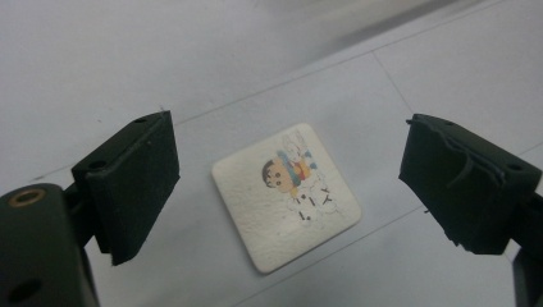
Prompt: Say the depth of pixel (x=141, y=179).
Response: Roughly 7.5 centimeters

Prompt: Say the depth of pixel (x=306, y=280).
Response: Roughly 12.7 centimeters

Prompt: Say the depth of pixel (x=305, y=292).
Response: Roughly 12.5 centimeters

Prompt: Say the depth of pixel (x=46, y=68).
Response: Roughly 15.1 centimeters

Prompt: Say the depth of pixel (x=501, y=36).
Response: Roughly 17.8 centimeters

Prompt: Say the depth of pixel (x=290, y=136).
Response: Roughly 14.5 centimeters

